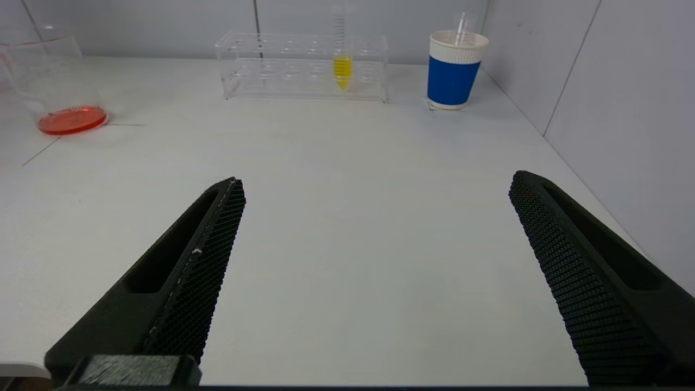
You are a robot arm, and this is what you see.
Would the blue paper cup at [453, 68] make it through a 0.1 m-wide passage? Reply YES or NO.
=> YES
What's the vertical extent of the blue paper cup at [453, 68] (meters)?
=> 0.089 m
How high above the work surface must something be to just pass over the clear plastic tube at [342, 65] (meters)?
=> 0.077 m
